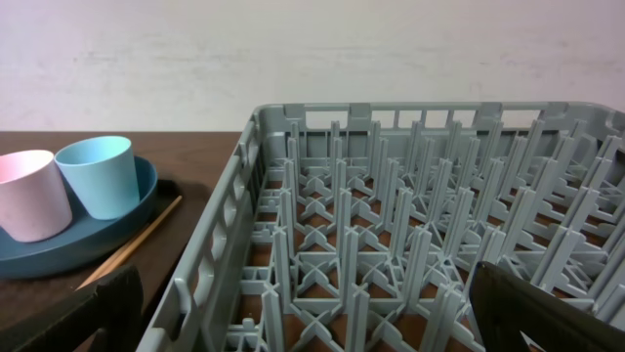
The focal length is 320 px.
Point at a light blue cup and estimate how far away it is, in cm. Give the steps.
Pixel: (103, 198)
Opposite edges: (91, 139), (104, 219)
Apparent size = sqrt((104 - 91)^2 + (219 - 139)^2) = 81 px
Physical size: about 9.7 cm
Distance = focal length * physical size / apparent size = 320 * 9.7 / 81 = 38.3 cm
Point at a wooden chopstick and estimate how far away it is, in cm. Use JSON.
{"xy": [122, 253], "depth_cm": 32.6}
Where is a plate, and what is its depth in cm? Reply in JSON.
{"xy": [92, 236], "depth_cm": 29.2}
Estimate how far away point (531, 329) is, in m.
0.068
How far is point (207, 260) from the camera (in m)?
0.218
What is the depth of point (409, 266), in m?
0.257
